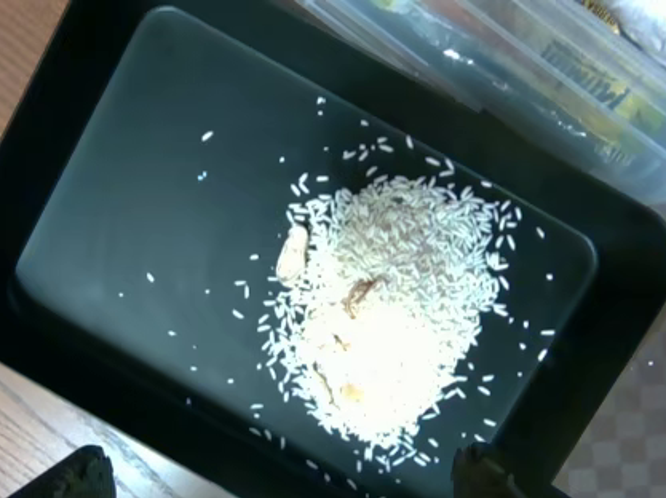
Tell me if the black tray at 138,221 is further right than the fingers. (yes/no) no
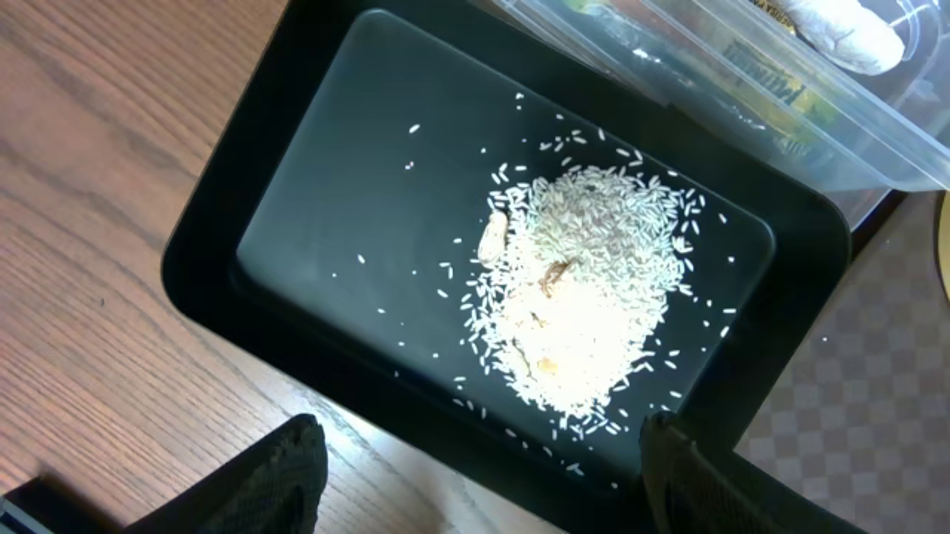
Tell me if the black tray at 434,64 is further right than the fingers. (yes/no) no
